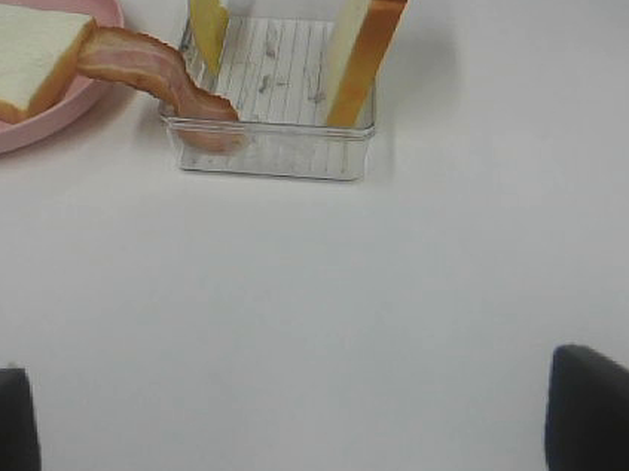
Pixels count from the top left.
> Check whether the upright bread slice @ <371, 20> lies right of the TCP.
Yes
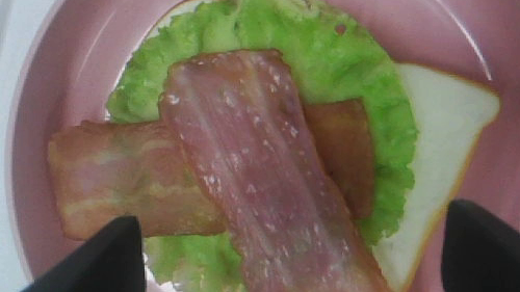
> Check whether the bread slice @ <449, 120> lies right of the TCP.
Yes
